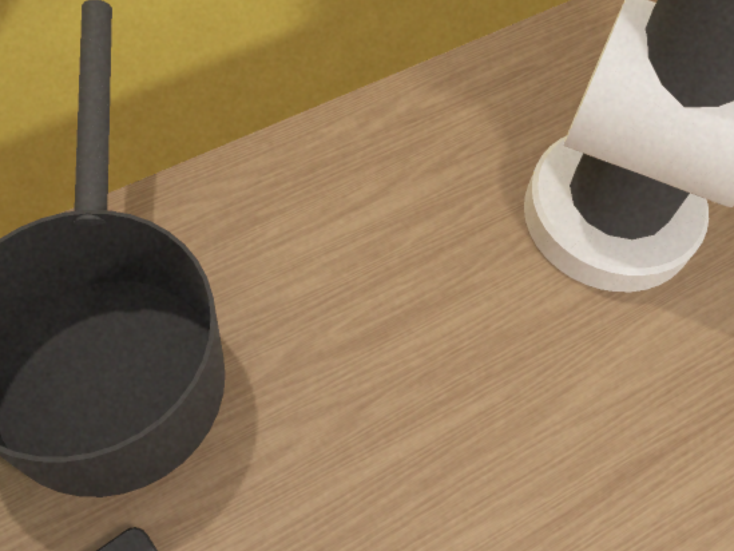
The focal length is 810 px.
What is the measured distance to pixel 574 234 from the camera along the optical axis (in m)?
0.62

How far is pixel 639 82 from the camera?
0.50 metres

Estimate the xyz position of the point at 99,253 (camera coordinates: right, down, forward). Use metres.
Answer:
(-0.192, -0.016, 0.577)

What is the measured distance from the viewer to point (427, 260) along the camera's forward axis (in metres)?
0.64

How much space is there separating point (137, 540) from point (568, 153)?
43.4 centimetres

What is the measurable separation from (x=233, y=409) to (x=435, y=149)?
28.2 cm

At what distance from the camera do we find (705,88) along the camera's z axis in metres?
0.48

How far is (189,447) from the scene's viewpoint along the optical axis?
543 mm

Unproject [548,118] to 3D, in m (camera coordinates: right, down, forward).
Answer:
(0.161, -0.139, 0.720)

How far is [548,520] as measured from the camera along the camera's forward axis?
0.55 metres

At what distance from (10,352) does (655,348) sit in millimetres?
477

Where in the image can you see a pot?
(84, 329)

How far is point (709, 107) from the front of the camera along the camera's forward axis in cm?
49.3

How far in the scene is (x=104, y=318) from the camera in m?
0.60
